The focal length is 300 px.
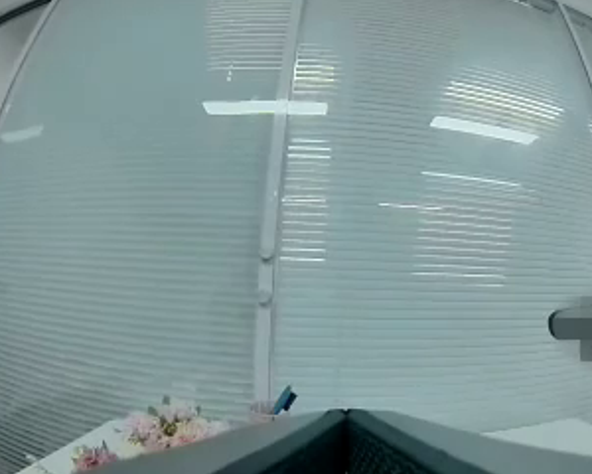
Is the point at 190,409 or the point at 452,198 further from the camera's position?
the point at 452,198

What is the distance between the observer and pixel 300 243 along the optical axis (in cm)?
69.9

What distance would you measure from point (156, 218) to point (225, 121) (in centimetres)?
30.6

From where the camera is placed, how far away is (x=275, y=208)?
2.318 ft

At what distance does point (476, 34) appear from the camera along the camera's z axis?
82.6 cm

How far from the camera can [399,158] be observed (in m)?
0.73

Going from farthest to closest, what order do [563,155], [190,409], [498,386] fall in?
1. [563,155]
2. [498,386]
3. [190,409]

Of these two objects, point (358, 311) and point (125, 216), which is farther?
point (125, 216)

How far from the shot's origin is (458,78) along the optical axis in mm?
783

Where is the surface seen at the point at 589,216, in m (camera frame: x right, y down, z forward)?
(0.897, -0.090, 0.659)

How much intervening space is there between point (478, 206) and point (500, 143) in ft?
0.75

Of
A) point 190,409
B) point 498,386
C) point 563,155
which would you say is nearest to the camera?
point 190,409

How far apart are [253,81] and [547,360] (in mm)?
1125

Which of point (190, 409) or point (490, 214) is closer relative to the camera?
point (190, 409)

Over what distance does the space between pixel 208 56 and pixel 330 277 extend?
29.36 inches

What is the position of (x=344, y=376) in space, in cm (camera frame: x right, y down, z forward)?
(10.5, 32.0, 62.8)

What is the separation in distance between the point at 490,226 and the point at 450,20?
760 millimetres

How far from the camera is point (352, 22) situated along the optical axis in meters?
0.85

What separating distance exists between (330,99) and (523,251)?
2.208 feet

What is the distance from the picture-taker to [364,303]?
25.99 inches

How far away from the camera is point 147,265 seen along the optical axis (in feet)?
2.34

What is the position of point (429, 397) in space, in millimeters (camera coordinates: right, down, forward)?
(310, 384, 597)

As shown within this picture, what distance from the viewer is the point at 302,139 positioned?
0.76 meters
